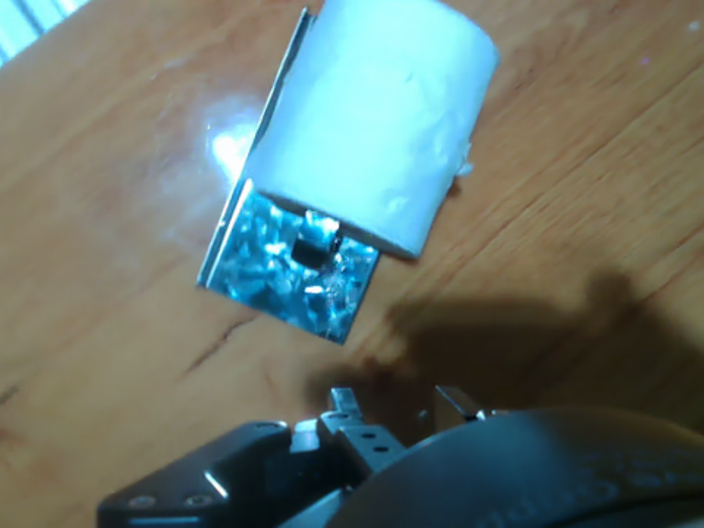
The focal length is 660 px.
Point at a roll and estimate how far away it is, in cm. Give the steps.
Position in the image: (358, 156)
Edges: (289, 72), (466, 153)
Size in pixels = √((466 − 289)² + (153 − 72)²) = 195 px
Real size ≈ 9.7 cm
Distance = focal length × real size ÷ size in pixels = 660 × 9.7 ÷ 195 = 32.8 cm
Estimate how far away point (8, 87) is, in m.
0.421
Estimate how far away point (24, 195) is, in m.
0.423
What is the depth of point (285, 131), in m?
0.319
